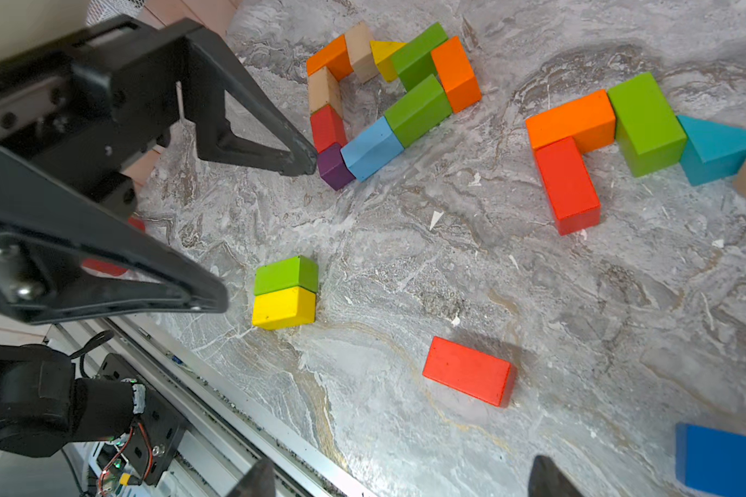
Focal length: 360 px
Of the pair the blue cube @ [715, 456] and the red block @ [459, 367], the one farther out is the red block.
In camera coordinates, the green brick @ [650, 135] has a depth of 10 inches.
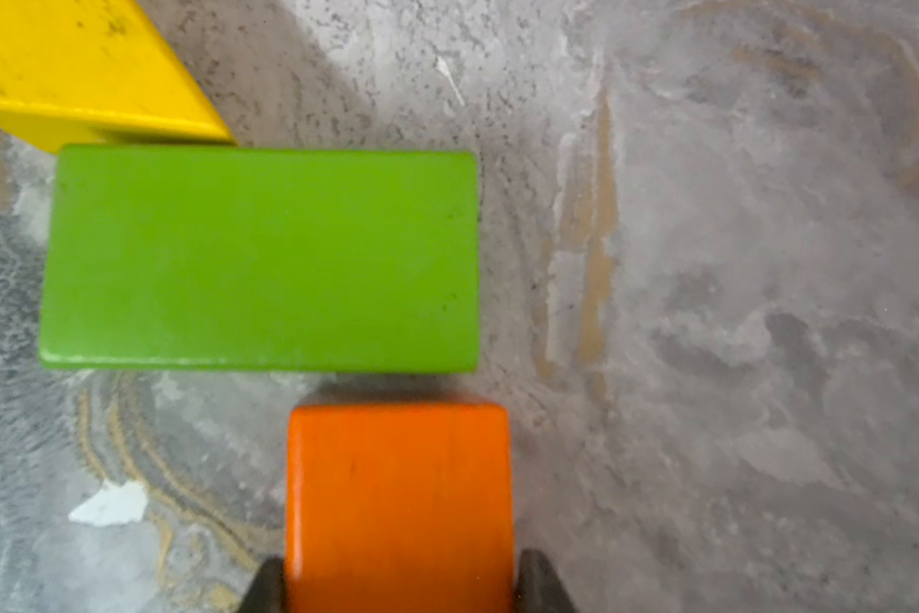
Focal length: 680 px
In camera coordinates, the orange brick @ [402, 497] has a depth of 3 inches.
